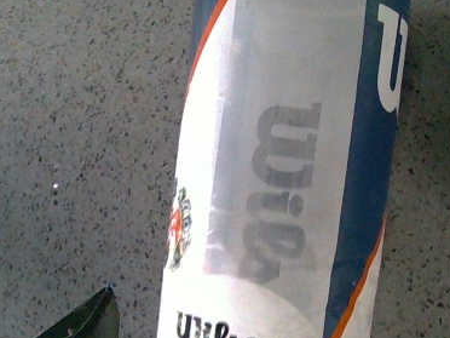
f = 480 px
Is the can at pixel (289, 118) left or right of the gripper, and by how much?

Estimate: 3 mm to the left.

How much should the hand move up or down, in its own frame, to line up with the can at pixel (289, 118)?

26 mm up.

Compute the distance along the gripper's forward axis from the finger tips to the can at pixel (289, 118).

It's 40 mm.

